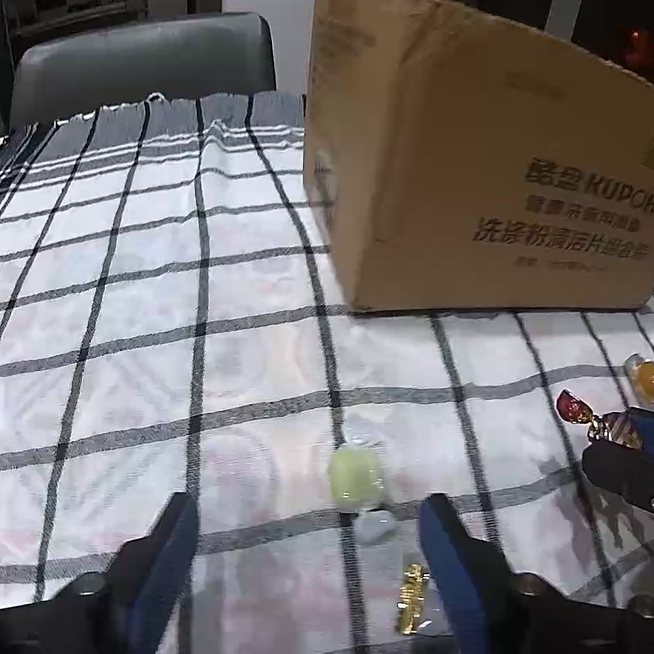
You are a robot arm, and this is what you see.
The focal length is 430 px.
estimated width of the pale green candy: 0.020 m.
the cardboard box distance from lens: 0.146 m.
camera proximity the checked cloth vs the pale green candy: The pale green candy.
